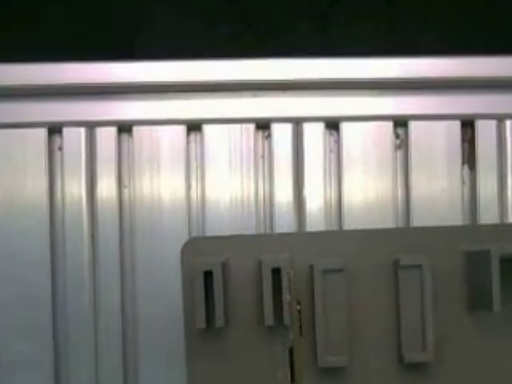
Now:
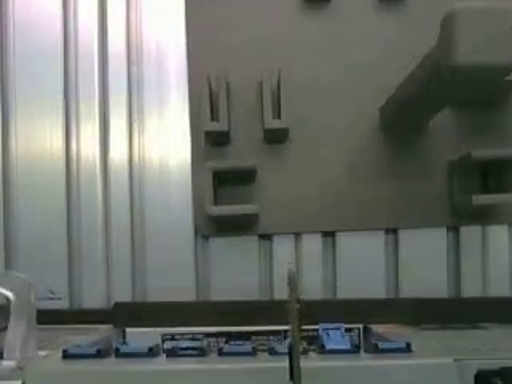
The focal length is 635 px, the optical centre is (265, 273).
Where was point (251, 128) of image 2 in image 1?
out of view
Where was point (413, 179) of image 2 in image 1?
out of view
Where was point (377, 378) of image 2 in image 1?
out of view
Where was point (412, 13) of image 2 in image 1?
out of view
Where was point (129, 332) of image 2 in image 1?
out of view
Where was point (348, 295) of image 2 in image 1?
out of view
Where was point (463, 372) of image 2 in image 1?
out of view
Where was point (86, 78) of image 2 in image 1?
out of view
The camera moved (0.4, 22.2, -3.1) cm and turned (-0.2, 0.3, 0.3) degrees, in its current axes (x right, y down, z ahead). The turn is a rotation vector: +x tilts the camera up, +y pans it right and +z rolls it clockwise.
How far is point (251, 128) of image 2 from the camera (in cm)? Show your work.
In image 1: out of view, so can't triangulate
Estimated depth: about 38.9 cm
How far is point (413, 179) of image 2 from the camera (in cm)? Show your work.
In image 1: out of view, so can't triangulate
Estimated depth: about 39.2 cm
